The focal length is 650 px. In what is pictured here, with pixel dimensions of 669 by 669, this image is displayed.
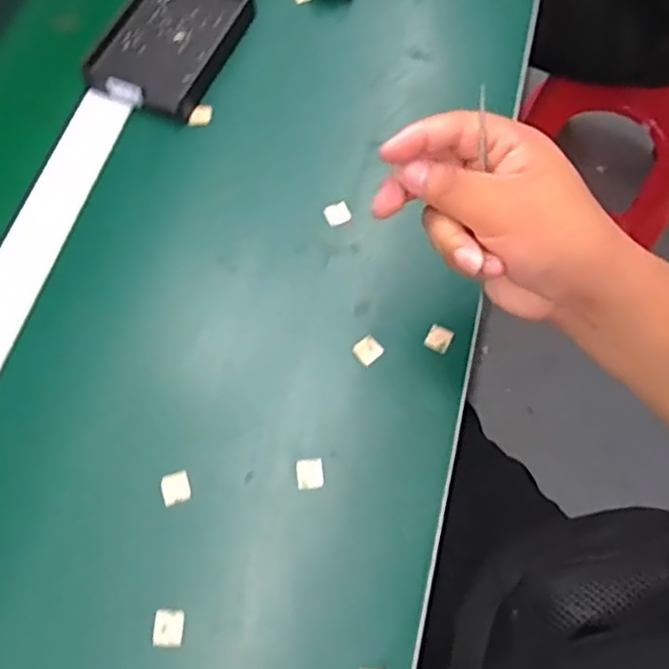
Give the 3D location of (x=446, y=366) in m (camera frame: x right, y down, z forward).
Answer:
(0.075, 0.022, 0.437)

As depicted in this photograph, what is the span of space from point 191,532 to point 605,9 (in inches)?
35.82

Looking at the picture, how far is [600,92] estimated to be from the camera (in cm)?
104.2

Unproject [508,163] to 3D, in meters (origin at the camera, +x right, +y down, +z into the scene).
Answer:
(0.092, -0.090, 0.342)

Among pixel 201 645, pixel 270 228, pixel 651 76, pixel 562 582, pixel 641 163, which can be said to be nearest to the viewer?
pixel 201 645

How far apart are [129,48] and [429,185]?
320mm

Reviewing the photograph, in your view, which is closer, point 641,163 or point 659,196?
point 659,196

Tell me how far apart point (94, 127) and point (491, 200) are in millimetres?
331

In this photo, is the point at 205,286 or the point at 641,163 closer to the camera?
the point at 205,286

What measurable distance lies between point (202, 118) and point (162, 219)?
0.096 m

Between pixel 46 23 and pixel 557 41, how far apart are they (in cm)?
77.4

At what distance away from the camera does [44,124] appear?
0.558 metres

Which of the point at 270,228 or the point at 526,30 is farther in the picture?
the point at 526,30

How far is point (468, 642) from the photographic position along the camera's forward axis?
447mm

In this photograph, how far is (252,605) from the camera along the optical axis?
371 millimetres

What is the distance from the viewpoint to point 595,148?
1.413 m

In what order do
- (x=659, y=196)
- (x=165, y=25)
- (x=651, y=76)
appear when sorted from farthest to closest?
(x=659, y=196) → (x=651, y=76) → (x=165, y=25)

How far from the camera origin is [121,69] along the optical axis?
1.666 ft

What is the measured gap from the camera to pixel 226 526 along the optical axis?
38.8cm

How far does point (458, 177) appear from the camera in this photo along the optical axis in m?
0.339

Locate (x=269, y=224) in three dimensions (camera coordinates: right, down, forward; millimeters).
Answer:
(-49, -82, 485)

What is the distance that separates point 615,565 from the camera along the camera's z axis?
1.383ft

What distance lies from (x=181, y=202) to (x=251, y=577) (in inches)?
10.78
